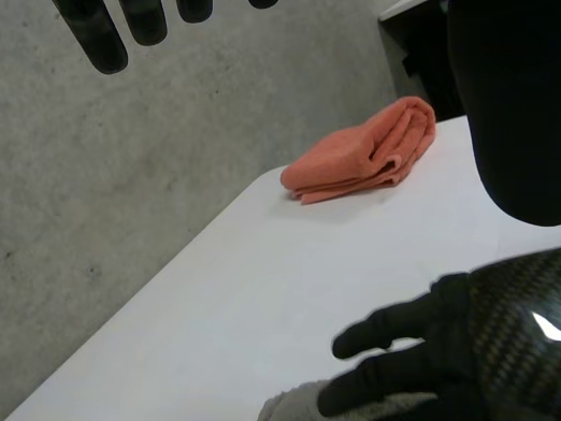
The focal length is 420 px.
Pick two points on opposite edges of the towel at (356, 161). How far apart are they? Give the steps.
True span: about 24.7 cm
Opposite edges: (292, 194), (434, 123)
Span in pixels = sqrt((434 - 292)^2 + (194 - 123)^2) = 159 px
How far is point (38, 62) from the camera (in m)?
0.642
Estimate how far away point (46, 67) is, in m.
0.650
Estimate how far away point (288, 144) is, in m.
1.070
